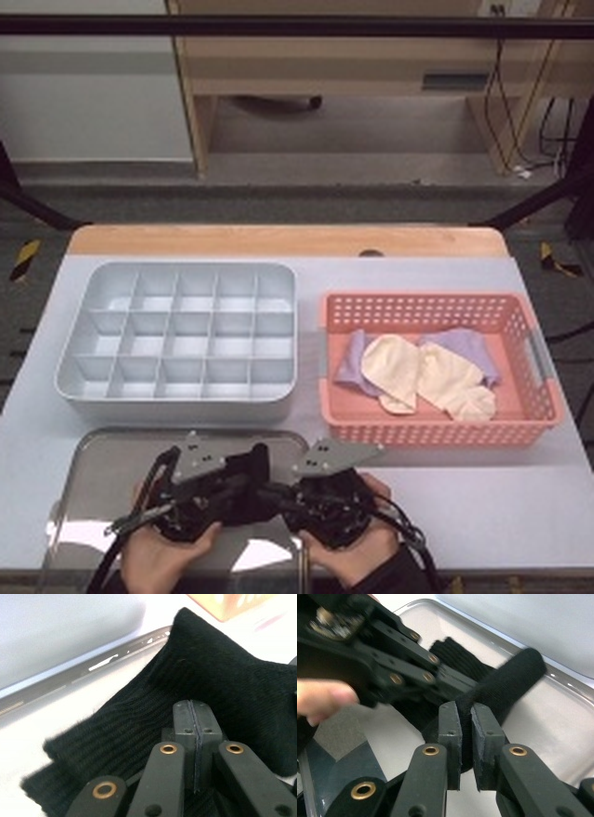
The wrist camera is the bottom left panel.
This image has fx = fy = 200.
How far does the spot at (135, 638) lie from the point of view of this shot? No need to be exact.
16cm
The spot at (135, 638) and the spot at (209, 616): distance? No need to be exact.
8cm
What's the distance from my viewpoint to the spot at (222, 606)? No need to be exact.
17cm
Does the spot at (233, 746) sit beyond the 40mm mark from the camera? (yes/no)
yes
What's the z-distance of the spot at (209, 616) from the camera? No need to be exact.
19cm
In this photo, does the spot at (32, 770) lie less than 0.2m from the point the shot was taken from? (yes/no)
yes
